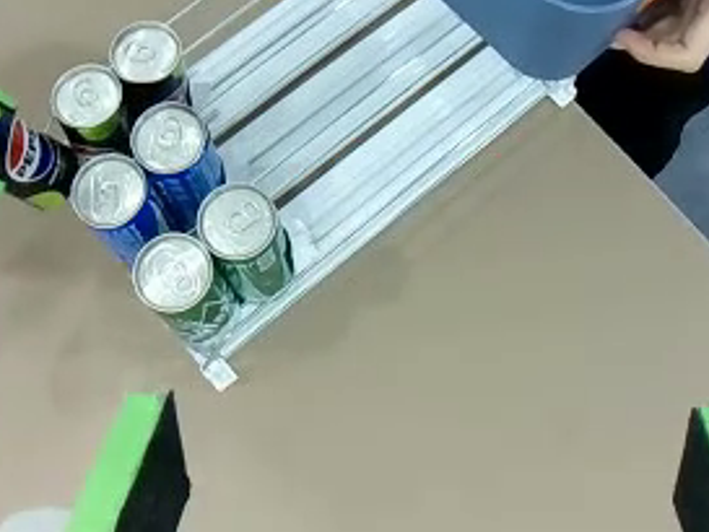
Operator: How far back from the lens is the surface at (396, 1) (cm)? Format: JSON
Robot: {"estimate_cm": 79}
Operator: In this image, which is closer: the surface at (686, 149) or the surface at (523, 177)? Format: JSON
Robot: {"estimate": "surface at (523, 177)"}
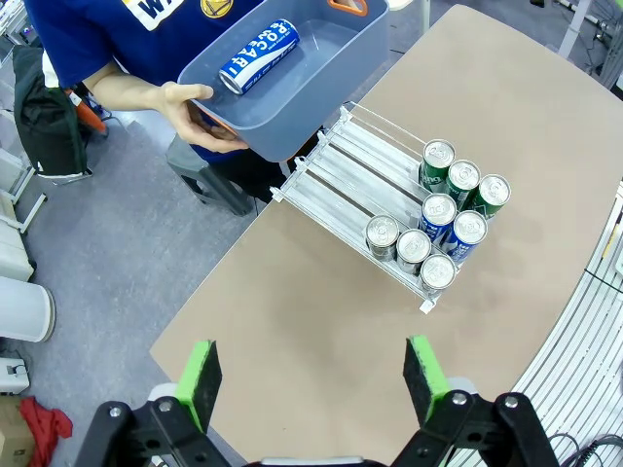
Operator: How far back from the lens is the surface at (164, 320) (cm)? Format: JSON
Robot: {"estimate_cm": 164}
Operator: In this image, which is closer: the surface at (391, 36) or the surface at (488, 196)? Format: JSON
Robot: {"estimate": "surface at (488, 196)"}
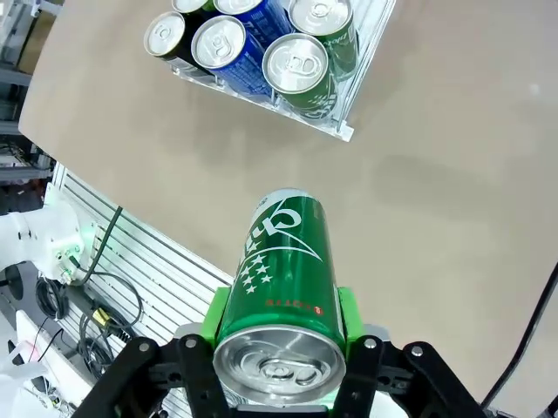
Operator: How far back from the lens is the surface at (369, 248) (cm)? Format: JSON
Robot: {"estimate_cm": 36}
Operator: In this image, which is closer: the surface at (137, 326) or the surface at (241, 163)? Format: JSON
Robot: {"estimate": "surface at (241, 163)"}
